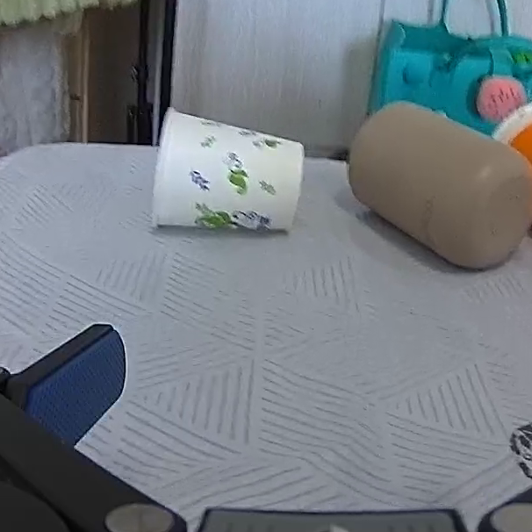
A horizontal scan of the image sees the white leaf-print paper cup at pixel (219, 177) before the beige cup at pixel (463, 193). At which edge, left or right, does the scan finish? -> right
Suppose I rotate this shot 90° clockwise to make it portrait. Will the beige cup at pixel (463, 193) sit higher or lower in the frame than the white leaf-print paper cup at pixel (219, 177)? -> lower
